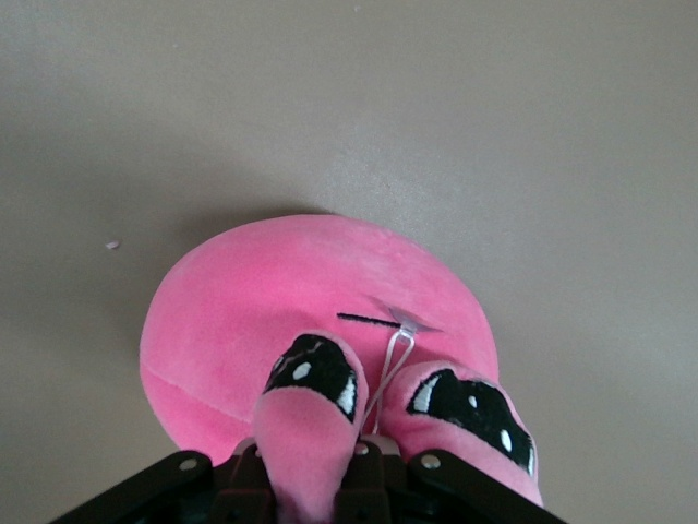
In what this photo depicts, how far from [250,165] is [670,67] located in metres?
0.29

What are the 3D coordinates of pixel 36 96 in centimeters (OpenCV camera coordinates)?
(-17.4, -9.2, 23.1)

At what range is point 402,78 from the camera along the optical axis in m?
0.26

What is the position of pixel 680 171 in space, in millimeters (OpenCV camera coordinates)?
(236, -66, 301)

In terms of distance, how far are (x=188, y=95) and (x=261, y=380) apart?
16.7cm

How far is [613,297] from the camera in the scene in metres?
0.31

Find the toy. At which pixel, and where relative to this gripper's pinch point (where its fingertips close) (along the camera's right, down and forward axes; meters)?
[285, 289], offset (-0.021, -0.047, 0.039)

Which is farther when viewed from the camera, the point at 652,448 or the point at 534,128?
the point at 652,448

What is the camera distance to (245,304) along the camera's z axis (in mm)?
203

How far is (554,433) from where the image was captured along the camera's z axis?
327mm

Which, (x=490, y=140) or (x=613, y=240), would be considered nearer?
(x=490, y=140)

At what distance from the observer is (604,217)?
29.8 cm

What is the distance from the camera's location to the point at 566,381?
0.32 metres

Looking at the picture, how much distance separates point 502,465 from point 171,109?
9.49 inches

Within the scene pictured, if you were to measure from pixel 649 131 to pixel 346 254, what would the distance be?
24.1 centimetres

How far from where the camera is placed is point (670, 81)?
0.940 feet

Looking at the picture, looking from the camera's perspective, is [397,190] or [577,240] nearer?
[397,190]

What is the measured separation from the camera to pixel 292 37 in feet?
0.80
